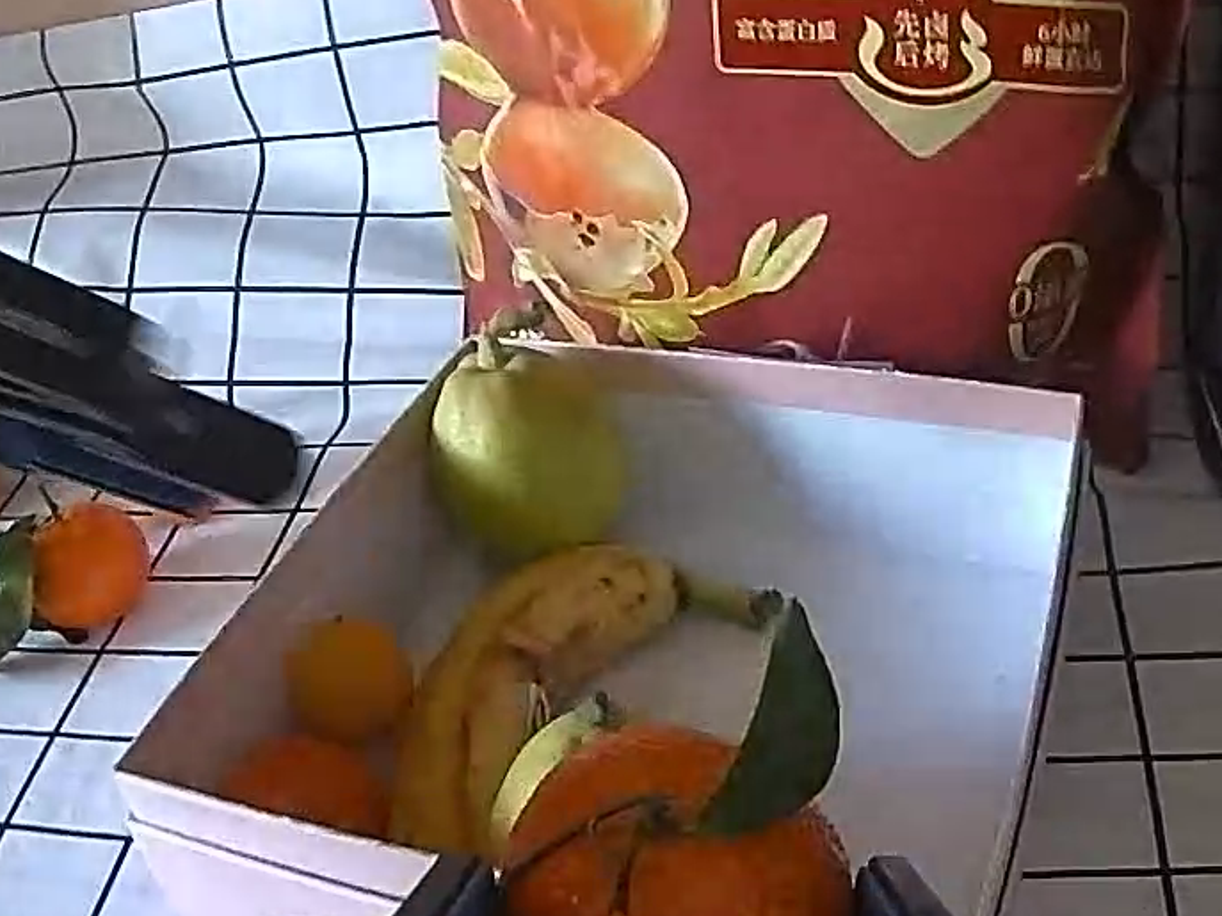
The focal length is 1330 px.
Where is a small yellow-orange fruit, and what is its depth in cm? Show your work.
Pixel: (347, 674)
Edge pixels: (349, 618), (349, 747)
Apparent size = 747 - 618 = 129 px
Real size ~ 3.5 cm
Depth = focal length * real size / apparent size = 1330 * 3.5 / 129 = 36.1 cm
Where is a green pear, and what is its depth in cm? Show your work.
Pixel: (525, 458)
Edge pixels: (499, 334), (553, 550)
Apparent size = sqrt((553 - 499)**2 + (550 - 334)**2) = 223 px
Real size ~ 6.6 cm
Depth = focal length * real size / apparent size = 1330 * 6.6 / 223 = 39.4 cm
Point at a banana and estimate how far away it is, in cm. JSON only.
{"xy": [513, 653], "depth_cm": 35.2}
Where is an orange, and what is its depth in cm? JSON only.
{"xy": [308, 781], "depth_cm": 32.0}
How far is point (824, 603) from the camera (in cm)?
39.3
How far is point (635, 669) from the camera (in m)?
0.382
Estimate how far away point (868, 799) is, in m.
0.340
